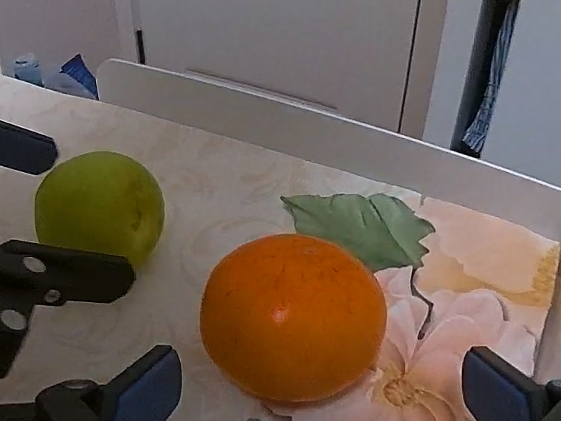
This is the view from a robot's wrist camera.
Of the orange seen at (291,315) and the green apple seen at (98,202), which one is farther from the camera?
Answer:
green apple
Measure the width of the orange seen at (291,315) from the image. Give it in centimetres.
Answer:
6.0
